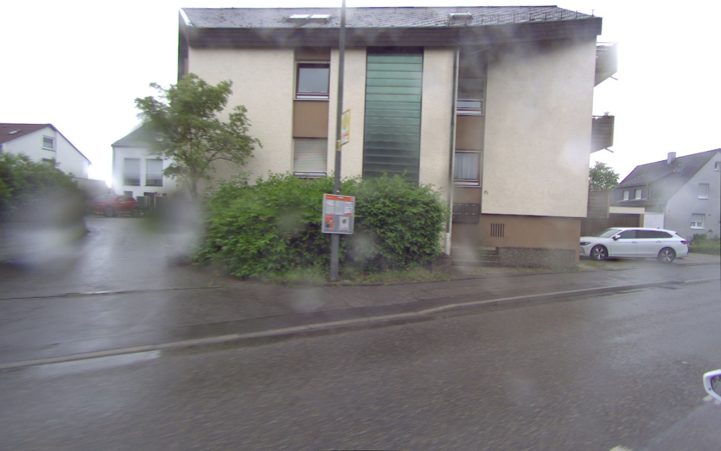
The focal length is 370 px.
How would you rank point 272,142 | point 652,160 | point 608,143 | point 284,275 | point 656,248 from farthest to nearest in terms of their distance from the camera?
1. point 652,160
2. point 656,248
3. point 608,143
4. point 272,142
5. point 284,275

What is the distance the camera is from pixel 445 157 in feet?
42.3

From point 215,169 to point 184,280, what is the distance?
6.43 metres

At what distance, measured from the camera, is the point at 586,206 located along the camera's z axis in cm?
1432

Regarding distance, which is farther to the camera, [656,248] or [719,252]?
[719,252]

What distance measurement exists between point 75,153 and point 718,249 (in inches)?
2388

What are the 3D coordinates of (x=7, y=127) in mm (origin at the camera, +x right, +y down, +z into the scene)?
(-37309, -10085, 38804)

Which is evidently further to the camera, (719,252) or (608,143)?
(719,252)

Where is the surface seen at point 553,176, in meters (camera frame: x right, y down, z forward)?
(7.24, -1.91, 14.08)

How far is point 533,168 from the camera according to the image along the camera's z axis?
14.1 metres

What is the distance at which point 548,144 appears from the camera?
46.3 feet

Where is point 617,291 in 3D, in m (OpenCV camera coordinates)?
(6.41, 1.53, 9.32)

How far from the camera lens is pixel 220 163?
13.5 meters

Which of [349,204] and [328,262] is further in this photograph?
[328,262]

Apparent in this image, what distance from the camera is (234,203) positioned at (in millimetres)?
9260

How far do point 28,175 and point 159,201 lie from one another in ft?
61.5

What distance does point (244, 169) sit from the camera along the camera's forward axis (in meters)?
13.4

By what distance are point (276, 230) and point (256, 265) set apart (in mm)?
905

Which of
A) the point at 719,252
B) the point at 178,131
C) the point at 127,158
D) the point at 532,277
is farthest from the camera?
the point at 127,158

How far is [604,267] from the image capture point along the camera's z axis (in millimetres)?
13145

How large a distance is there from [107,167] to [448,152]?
32829 millimetres

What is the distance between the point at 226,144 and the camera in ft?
35.8

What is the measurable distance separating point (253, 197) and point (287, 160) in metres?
3.87
